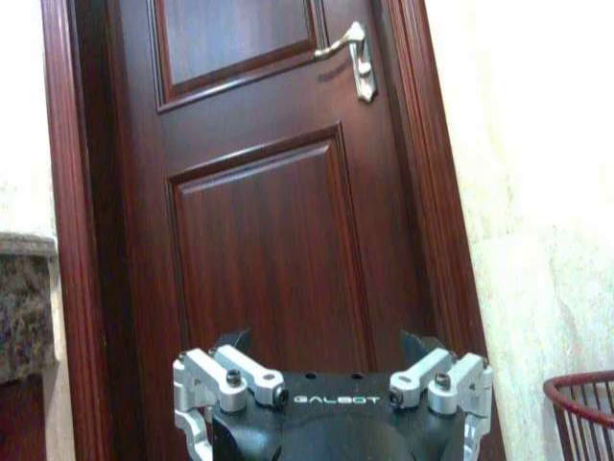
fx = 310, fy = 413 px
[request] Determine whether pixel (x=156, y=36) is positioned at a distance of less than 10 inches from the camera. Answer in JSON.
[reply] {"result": false}
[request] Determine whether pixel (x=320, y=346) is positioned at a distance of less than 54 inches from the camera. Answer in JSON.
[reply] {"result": true}
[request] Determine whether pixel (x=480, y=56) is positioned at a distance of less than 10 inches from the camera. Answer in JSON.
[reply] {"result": false}
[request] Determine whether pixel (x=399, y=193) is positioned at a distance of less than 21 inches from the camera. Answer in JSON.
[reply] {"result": false}
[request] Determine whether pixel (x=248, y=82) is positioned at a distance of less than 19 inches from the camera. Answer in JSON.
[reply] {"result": false}
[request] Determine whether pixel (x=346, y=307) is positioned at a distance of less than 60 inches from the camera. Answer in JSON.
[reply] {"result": true}
